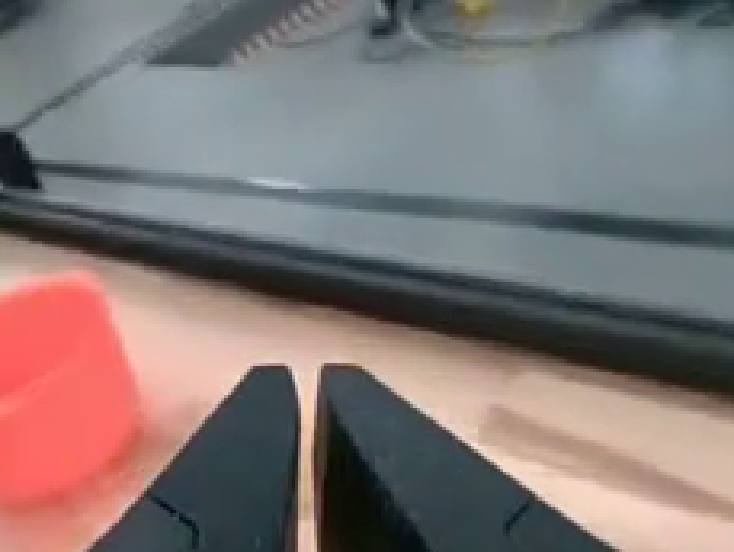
From the camera, how far is the surface at (373, 219) in m? Leave out the unit.
Answer: 2.12
Order the surface at (520, 97) and the surface at (40, 52) by distance to the camera: which is closest?
Answer: surface at (520, 97)
Is it the case that the surface at (116, 117) lies farther from the camera than the surface at (334, 223)?
Answer: Yes.
Let me know whether the surface at (520, 78) is farther from the camera than 2 m.
Answer: Yes.
Estimate how far from the lens the surface at (389, 242) is. (Unit: m) Leave out the unit.
Answer: 2.03
